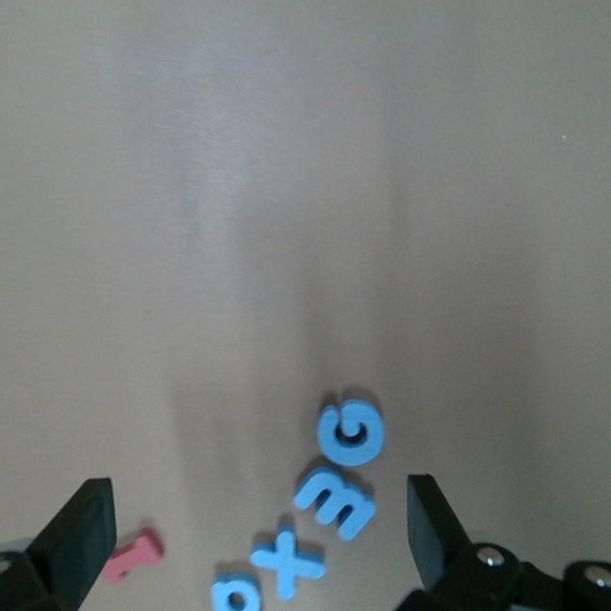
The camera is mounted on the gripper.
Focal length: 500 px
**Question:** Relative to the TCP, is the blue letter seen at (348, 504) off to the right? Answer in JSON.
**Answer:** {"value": true}

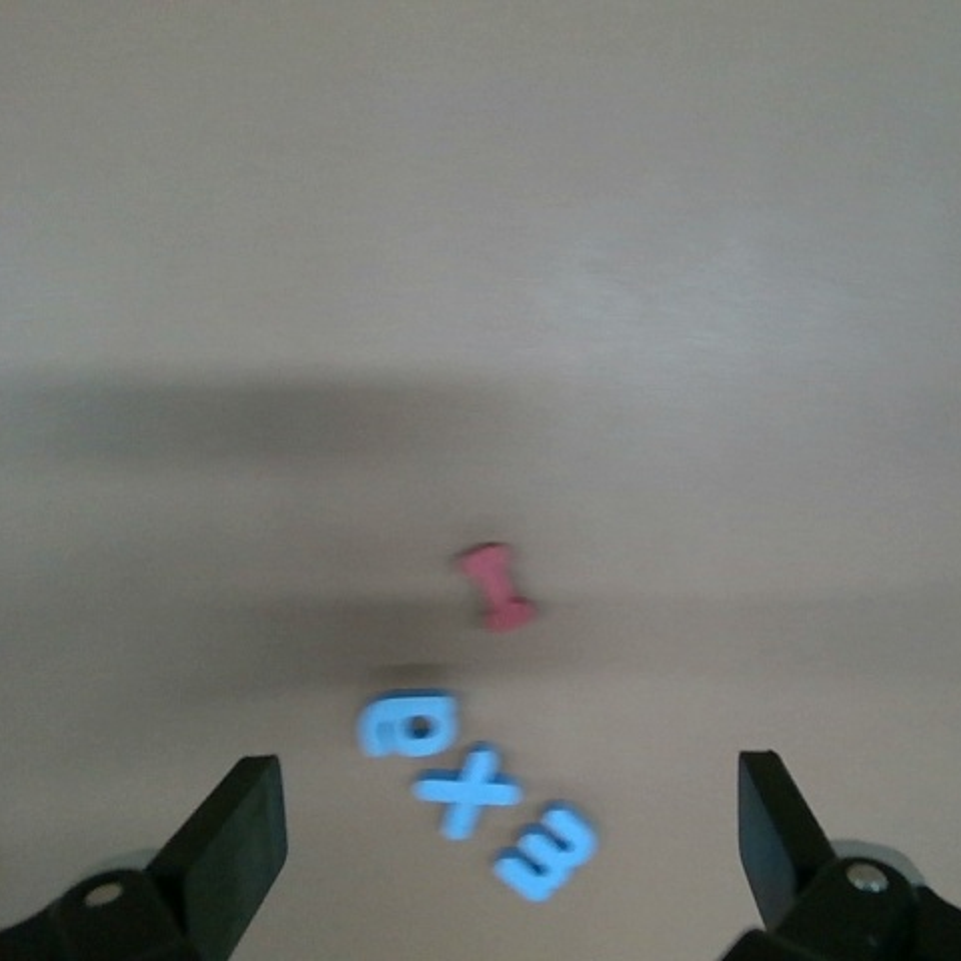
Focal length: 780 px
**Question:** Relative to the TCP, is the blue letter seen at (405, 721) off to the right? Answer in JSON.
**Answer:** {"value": false}

